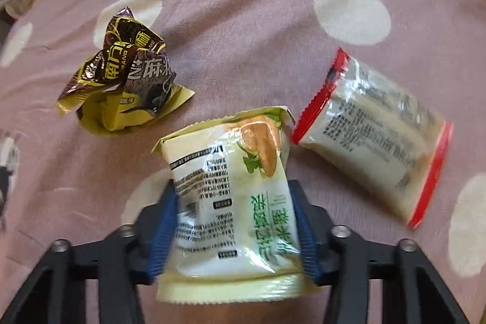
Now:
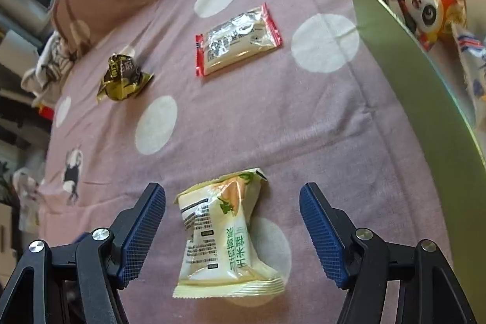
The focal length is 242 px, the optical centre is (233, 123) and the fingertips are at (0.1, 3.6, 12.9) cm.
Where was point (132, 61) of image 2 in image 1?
[163, 61]
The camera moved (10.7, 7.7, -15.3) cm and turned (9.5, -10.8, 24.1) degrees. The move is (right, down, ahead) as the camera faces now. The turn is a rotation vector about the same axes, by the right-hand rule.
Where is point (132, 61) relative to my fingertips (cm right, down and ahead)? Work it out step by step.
Same point in image 1: (163, 61)
Lens distortion: too large to triangulate
Depth ≈ 27.8 cm
Right of the camera ≈ -12.6 cm
Down from the camera ≈ -7.8 cm
Offset = (right, down, depth) − fingertips = (-12.6, -7.8, 27.8) − (0.1, 3.6, 12.9) = (-12.7, -11.4, 14.9) cm
Between the fingers? no
